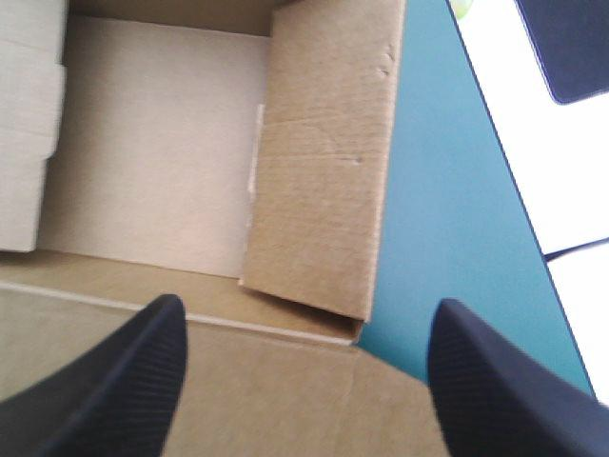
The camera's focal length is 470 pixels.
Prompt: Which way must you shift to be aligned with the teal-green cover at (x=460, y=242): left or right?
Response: It's right for the teal-green cover at (x=460, y=242).

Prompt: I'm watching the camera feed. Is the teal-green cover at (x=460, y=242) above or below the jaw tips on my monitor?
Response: The teal-green cover at (x=460, y=242) appears above the jaw tips in the picture.

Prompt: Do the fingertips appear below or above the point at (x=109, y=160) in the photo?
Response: In the photo, the fingertips are below the point at (x=109, y=160).

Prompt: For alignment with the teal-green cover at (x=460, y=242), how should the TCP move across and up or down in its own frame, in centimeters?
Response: Shift 11cm right and 7cm down.

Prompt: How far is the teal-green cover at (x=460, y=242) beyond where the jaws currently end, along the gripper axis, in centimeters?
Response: I'd say 20cm.

